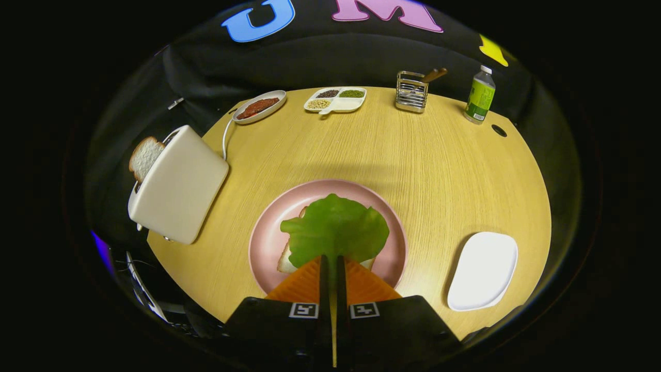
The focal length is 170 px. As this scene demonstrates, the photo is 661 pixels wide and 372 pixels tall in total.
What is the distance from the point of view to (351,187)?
0.760ft

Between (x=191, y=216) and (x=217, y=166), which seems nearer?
(x=191, y=216)

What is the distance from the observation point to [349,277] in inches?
4.20

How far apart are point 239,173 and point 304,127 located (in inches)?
7.59

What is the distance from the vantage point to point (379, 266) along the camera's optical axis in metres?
0.187

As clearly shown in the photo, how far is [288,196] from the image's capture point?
9.36 inches

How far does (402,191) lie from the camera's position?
25.1 cm

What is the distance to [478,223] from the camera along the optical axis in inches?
7.71

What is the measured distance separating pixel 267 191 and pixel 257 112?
36.0 cm

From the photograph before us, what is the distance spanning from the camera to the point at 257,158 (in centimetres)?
34.9

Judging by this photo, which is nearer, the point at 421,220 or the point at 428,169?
the point at 421,220

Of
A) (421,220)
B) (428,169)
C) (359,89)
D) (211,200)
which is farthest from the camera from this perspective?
(359,89)

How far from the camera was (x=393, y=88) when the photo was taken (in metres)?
0.424

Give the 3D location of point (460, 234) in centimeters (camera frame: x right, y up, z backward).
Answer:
(18.7, -7.2, -19.6)

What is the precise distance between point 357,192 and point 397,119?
249mm

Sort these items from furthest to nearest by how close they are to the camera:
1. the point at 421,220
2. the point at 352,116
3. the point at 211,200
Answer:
the point at 352,116 > the point at 211,200 > the point at 421,220

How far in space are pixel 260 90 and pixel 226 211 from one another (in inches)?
25.67

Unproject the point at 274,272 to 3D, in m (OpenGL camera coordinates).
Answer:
(-0.081, -0.122, -0.193)

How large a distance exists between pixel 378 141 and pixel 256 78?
25.29 inches

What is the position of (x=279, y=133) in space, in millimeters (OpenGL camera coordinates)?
(-138, 170, -381)

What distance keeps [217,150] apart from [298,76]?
1.405 feet

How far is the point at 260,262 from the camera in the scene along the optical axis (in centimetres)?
19.4

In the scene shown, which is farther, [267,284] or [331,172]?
[331,172]
